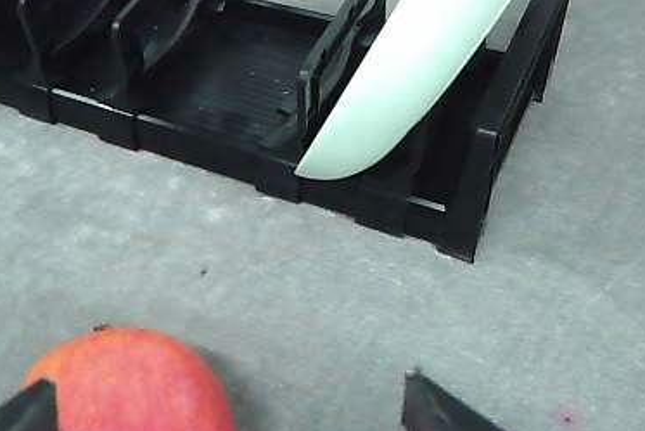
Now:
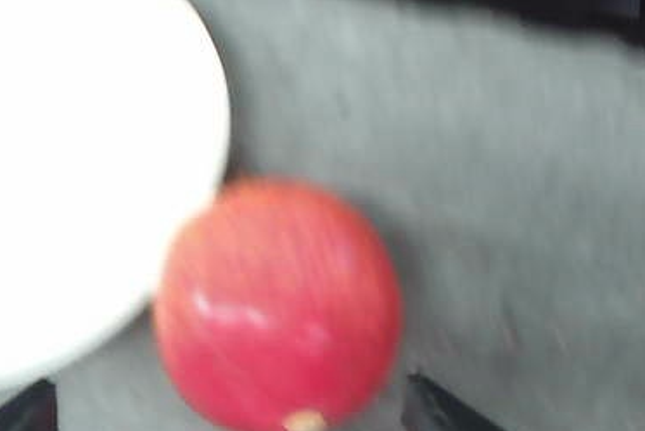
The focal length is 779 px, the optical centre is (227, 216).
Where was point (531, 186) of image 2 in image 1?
[357, 353]
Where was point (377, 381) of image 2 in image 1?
out of view
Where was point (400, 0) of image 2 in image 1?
[258, 186]
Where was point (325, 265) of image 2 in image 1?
[169, 405]
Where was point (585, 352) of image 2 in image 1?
out of view
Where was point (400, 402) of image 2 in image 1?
out of view
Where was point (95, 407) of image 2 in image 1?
out of view
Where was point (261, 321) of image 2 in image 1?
out of view
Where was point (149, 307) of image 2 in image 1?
out of view
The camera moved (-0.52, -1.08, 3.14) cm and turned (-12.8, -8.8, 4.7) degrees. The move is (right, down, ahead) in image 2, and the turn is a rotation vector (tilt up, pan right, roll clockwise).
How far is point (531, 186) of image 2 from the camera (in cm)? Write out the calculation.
Match in image 1: (357, 353)
Lens distortion: small
With the camera's turn undone = (357, 353) rotated by (12.8, 8.8, -4.7) degrees = (486, 163)
Parallax in x = 486 - 531 = -45 px
Pixels from centre = 486 - 227 = 259 px
Depth = (focal length * move right - pixels from centre * move ahead) / parallax = (779 * (-0.52) - 259 * 3.14) / (-45) = (-405.08 - 813.26) / (-45) = -1218.34 / (-45) = 27.1 cm
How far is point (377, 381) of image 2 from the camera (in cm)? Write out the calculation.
Match in image 1: out of view, so can't triangulate
Depth by eye ~ 23.2 cm
